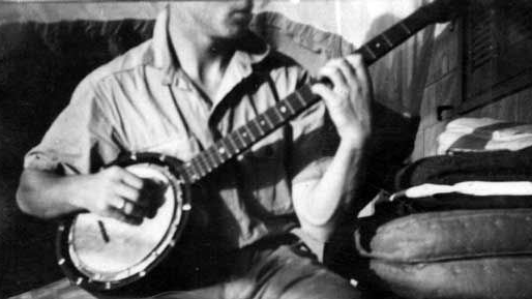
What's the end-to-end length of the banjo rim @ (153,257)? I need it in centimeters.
~28.5 cm
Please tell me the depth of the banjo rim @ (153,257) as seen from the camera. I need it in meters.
~1.200 m
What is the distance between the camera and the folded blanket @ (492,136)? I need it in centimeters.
~121.1 cm
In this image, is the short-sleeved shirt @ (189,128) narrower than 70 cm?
yes
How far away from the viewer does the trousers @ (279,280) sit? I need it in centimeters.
~122.9 cm
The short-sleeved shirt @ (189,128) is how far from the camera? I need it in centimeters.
~123.2 cm
